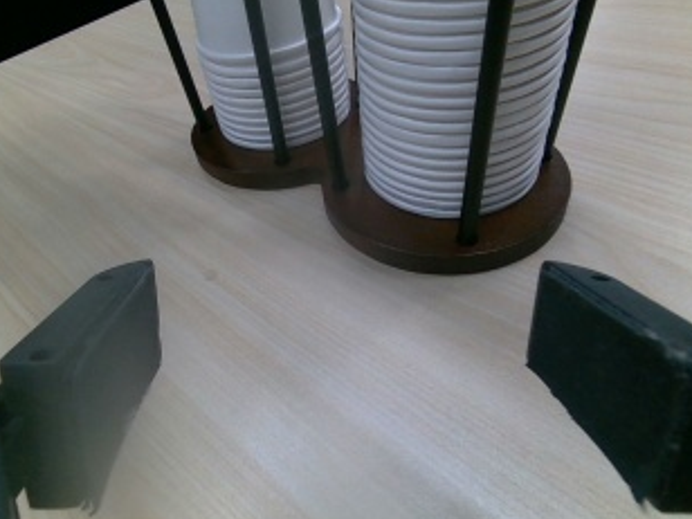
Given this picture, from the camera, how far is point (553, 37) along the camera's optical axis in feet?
0.536

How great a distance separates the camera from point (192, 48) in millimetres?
394

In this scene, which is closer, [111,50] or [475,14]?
[475,14]

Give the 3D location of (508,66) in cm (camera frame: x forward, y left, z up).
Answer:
(16.0, -5.1, 6.1)

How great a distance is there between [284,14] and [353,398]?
0.163 meters

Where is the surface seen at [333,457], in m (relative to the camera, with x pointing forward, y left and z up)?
(0.150, 0.004, -0.061)

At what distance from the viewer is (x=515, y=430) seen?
15.2 centimetres

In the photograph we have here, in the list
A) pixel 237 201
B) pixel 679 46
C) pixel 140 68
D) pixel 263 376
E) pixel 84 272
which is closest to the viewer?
pixel 263 376

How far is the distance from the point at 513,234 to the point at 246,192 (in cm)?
12.9

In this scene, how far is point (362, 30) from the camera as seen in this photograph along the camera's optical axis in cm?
17.1

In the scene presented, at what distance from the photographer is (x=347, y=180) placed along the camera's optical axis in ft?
0.730

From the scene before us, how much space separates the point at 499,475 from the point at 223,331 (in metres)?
0.107

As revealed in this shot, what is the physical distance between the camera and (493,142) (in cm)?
17.8

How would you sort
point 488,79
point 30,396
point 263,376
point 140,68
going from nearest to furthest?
point 30,396 → point 488,79 → point 263,376 → point 140,68

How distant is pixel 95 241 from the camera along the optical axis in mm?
233

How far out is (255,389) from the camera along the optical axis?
0.169 m

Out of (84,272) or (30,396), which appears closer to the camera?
(30,396)

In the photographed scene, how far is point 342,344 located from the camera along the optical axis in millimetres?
178

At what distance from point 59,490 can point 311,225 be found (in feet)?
0.554

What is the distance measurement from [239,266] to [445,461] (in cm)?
11.4

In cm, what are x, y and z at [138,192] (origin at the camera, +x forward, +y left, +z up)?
(25.9, 11.5, 3.7)

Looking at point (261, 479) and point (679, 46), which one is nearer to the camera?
point (261, 479)

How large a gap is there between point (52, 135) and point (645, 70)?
369 mm
